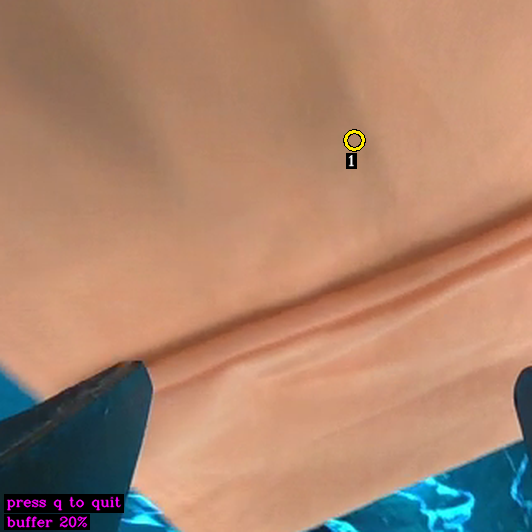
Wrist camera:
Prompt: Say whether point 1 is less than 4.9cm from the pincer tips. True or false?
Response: False

